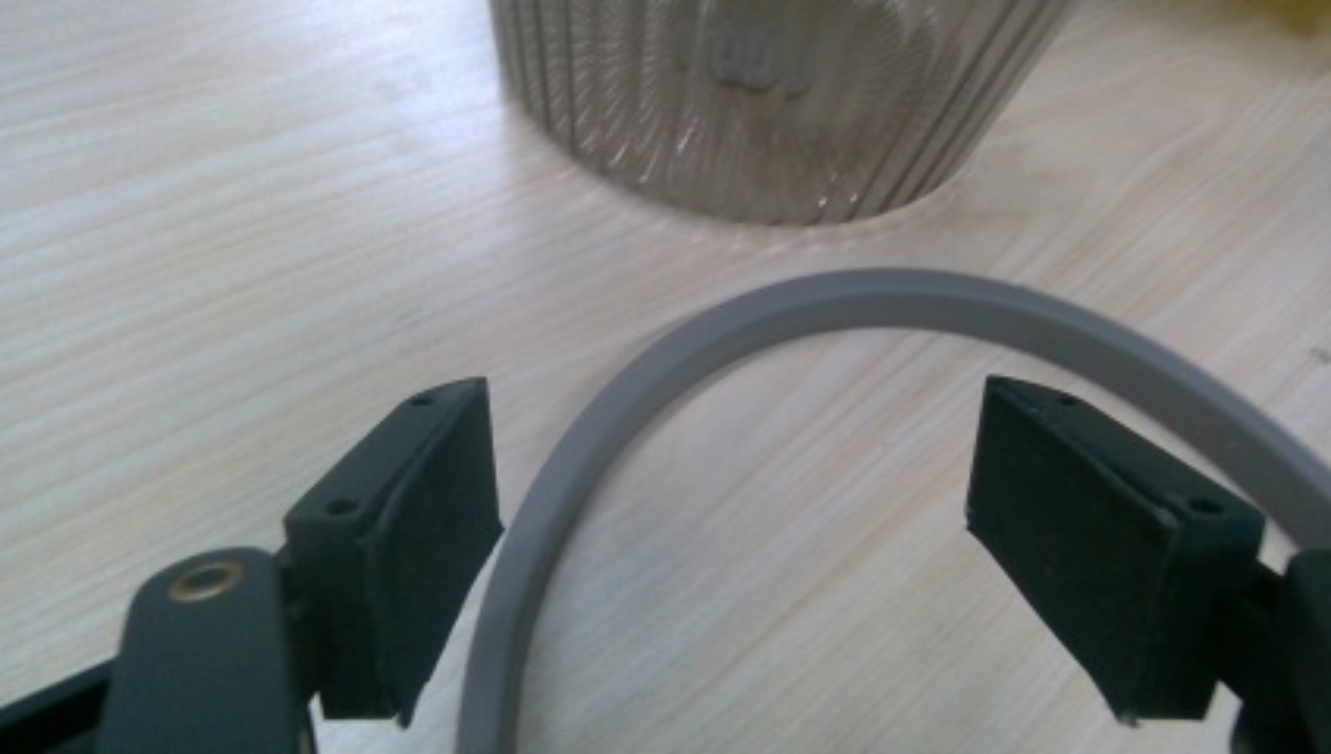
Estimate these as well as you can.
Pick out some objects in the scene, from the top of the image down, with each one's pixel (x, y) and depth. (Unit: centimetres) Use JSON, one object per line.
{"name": "ribbed translucent plastic cup", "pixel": [751, 111], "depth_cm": 16.4}
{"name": "gray rubber ring", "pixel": [1272, 469], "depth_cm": 16.8}

